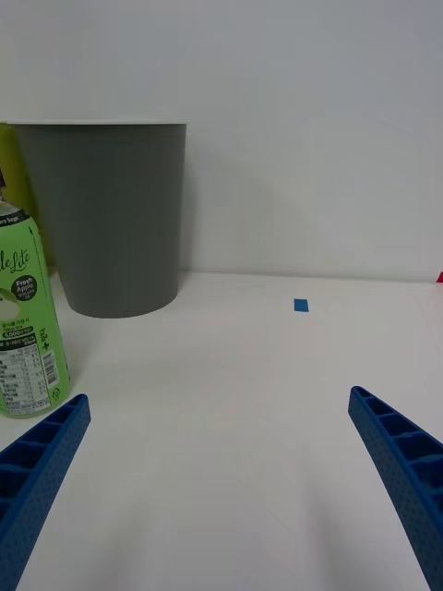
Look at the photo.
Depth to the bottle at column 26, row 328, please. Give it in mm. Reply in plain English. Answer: The bottle at column 26, row 328 sits 272 mm from the camera.
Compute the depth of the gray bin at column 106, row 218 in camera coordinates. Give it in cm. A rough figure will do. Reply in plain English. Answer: The gray bin at column 106, row 218 is at a depth of 40 cm.
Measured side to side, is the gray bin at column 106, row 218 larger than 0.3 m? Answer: no
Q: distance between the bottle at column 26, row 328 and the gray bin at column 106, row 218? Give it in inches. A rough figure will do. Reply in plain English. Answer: Between the bottle at column 26, row 328 and the gray bin at column 106, row 218, the distance is 7 in.
